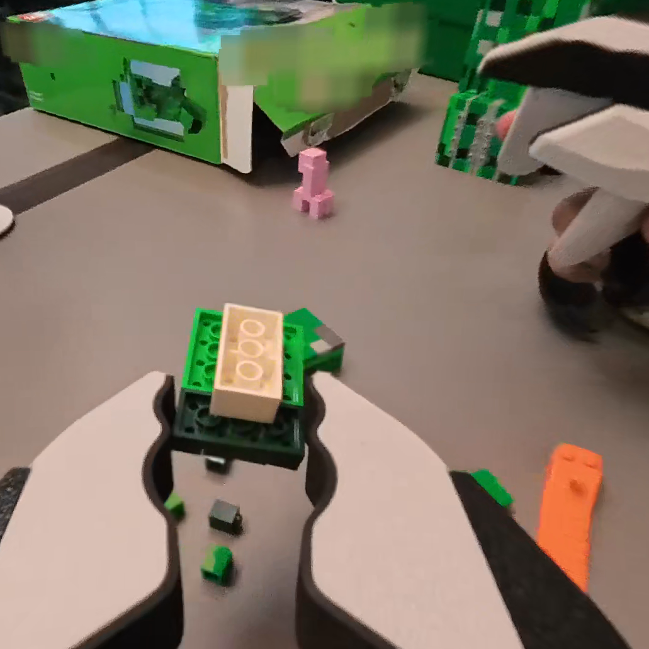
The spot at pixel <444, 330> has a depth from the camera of 11.3 in.
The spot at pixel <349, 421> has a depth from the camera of 4.2 in.
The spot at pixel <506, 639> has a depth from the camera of 2.5 in.
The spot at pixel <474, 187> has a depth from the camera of 16.9 in.
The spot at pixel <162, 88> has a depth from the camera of 16.7 in.
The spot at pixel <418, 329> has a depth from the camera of 11.2 in.
